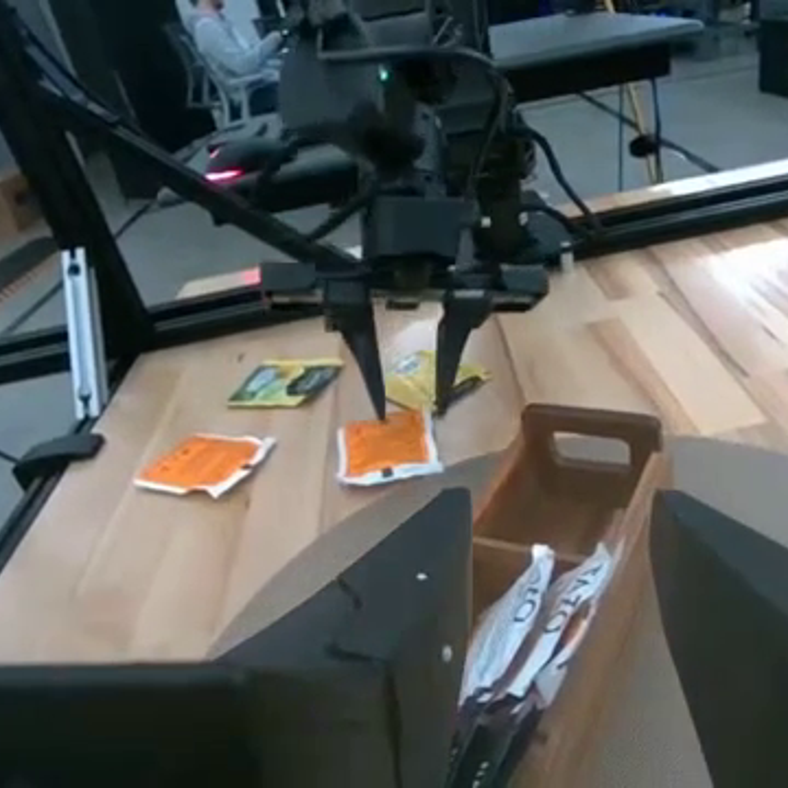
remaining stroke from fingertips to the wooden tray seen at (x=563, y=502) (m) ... 0.232
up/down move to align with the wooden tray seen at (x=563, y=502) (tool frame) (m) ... down: 0.126
